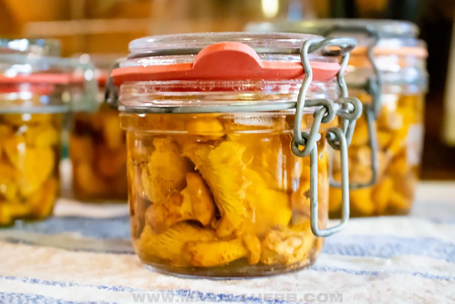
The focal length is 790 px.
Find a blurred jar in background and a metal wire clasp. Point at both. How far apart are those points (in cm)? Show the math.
Blurred jar in background: pixel (382, 110), depth ≈ 41.4 cm
Metal wire clasp: pixel (324, 116), depth ≈ 30.7 cm
Difference across the image ≈ 4.4 cm
Depth difference = 41.4 - 30.7 = 10.7 cm
Distance = √(difference across the image² + depth difference²) = √(4.4² + 10.7²) = 11.6 cm
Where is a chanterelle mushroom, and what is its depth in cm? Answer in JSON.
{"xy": [224, 182], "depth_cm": 30.4}
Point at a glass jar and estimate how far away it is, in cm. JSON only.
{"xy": [228, 152], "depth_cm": 30.3}
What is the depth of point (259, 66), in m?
0.295
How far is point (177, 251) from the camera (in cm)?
31.0
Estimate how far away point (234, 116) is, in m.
0.306
